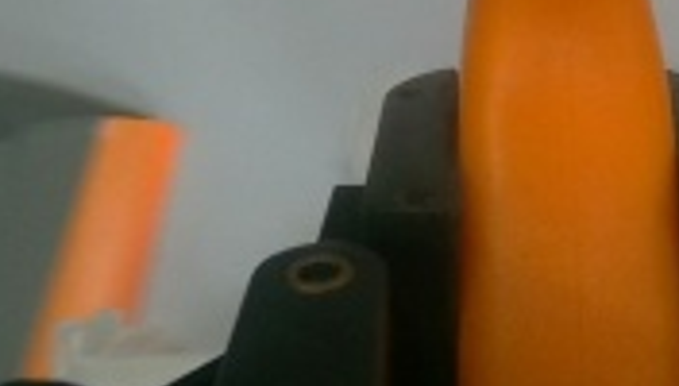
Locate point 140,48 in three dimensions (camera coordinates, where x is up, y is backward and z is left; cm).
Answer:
(3.6, -21.4, 4.8)

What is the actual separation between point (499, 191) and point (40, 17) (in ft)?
0.594

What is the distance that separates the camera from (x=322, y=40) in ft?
0.646

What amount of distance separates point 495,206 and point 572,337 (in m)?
0.015

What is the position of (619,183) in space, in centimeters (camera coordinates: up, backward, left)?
(0.1, -7.9, -2.7)

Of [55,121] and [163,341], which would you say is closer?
[163,341]

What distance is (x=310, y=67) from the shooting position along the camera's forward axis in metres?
0.195

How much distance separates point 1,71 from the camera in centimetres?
22.7

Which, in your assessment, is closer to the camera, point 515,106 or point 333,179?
point 515,106

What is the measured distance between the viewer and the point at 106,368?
0.181 m

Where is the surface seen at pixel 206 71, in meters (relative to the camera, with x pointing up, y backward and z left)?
(0.029, -0.204, 0.031)

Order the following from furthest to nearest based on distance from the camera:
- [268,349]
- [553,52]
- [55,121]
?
[55,121]
[553,52]
[268,349]

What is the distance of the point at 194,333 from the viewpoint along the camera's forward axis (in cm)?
18.1

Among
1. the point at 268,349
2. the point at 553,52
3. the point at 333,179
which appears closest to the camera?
the point at 268,349

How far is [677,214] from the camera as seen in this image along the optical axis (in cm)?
7.9

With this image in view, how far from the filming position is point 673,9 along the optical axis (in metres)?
0.169

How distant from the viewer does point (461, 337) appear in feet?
0.260

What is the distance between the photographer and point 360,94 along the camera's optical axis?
0.188m

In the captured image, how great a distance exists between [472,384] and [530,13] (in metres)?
0.040
